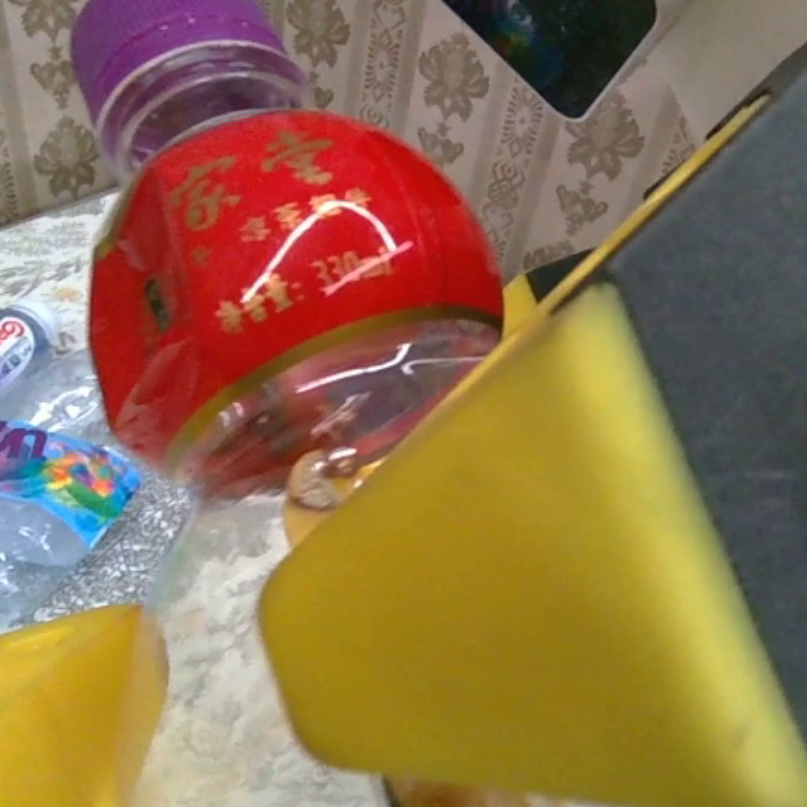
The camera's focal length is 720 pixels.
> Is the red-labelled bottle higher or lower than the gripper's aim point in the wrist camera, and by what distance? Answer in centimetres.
4.5 cm up
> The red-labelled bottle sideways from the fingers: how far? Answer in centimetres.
2.4 cm left
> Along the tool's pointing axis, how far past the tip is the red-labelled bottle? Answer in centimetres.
1.0 cm
